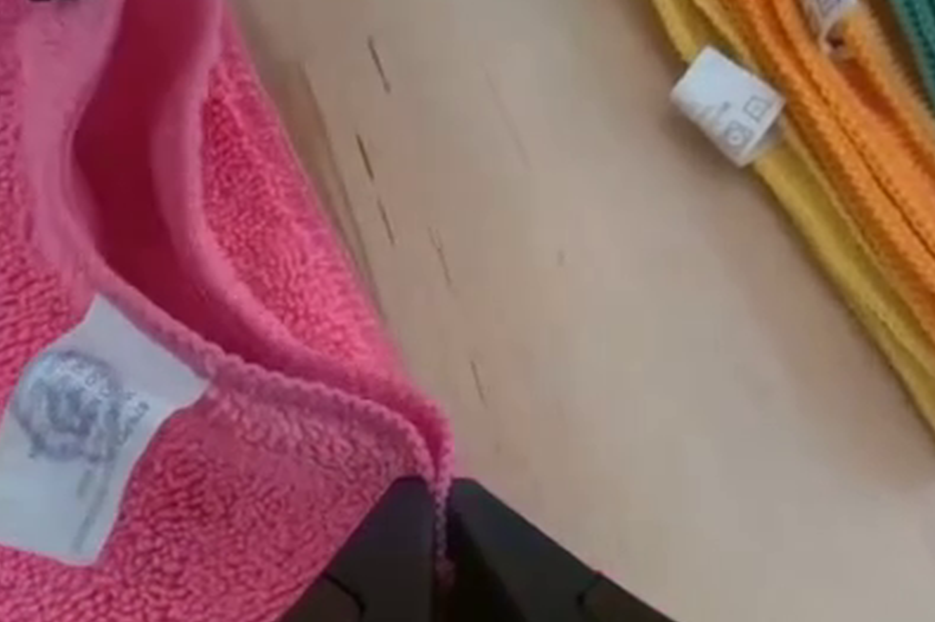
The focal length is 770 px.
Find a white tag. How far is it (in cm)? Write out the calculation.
Location: (72, 429)
Opposite edges: (10, 544), (143, 334)
Size in pixels = √((143 − 10)² + (544 − 334)²) = 249 px
Actual size ≈ 3.9 cm
Depth = focal length × actual size / size in pixels = 770 × 3.9 / 249 = 12.1 cm
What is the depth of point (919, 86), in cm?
15.0
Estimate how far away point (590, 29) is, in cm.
17.7
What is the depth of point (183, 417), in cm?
12.7
